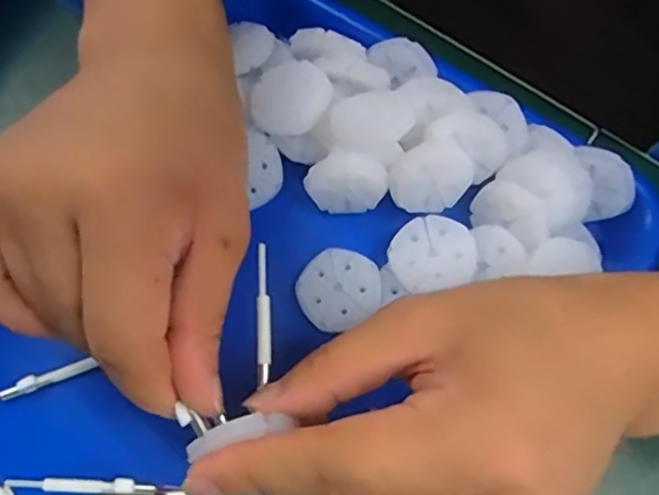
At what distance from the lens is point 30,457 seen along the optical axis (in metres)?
0.26

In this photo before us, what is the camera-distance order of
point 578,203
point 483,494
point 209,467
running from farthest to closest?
point 578,203
point 209,467
point 483,494

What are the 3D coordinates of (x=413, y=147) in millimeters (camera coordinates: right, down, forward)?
(37, -45, 284)

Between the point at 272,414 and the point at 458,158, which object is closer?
the point at 272,414

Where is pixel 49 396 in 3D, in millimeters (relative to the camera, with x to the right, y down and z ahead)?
(-126, 67, 272)

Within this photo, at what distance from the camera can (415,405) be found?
178 mm

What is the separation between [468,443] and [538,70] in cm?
27.7

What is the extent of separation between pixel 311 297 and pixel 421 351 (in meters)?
0.10

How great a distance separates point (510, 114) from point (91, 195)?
7.83 inches

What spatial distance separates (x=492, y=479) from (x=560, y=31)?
0.29 m

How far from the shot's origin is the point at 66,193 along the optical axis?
6.69 inches

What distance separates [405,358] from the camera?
0.665 ft

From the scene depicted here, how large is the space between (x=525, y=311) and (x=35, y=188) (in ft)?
0.52

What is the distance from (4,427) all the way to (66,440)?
0.03 metres

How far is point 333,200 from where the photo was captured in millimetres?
296

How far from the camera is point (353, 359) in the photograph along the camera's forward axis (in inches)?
8.10

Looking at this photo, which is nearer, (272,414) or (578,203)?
(272,414)

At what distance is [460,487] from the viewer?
0.17 meters

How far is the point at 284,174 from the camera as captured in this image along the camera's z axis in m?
0.30

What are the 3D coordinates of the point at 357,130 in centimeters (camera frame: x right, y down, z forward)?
(1.3, -5.4, 28.7)

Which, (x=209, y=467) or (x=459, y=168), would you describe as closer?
(x=209, y=467)

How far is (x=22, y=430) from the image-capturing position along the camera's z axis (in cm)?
26.5

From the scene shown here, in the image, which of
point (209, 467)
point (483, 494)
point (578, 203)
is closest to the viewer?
point (483, 494)
